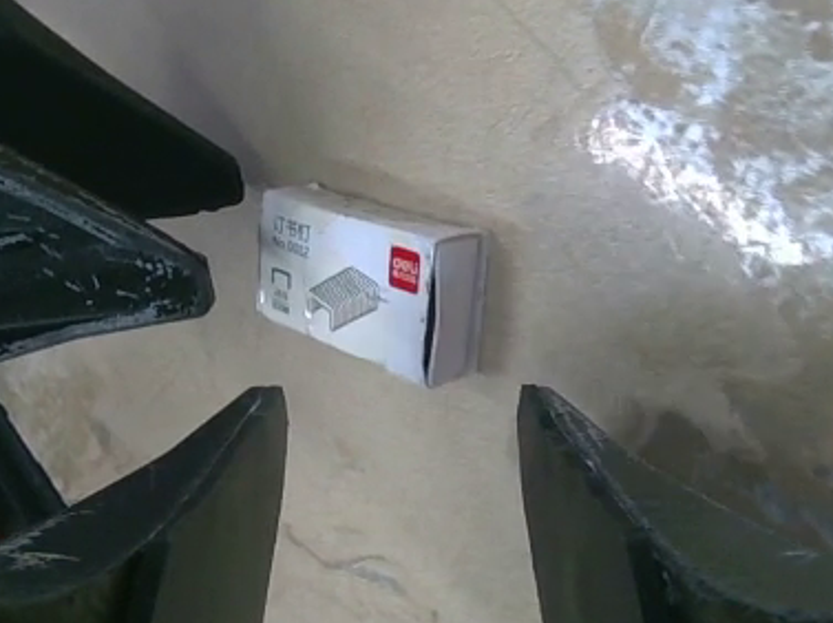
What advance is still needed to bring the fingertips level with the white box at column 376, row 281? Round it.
0.04m
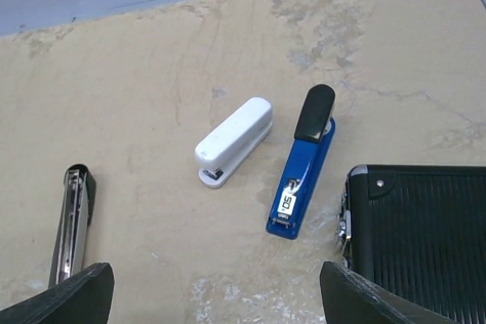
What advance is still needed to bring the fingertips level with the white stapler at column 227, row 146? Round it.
0.23m
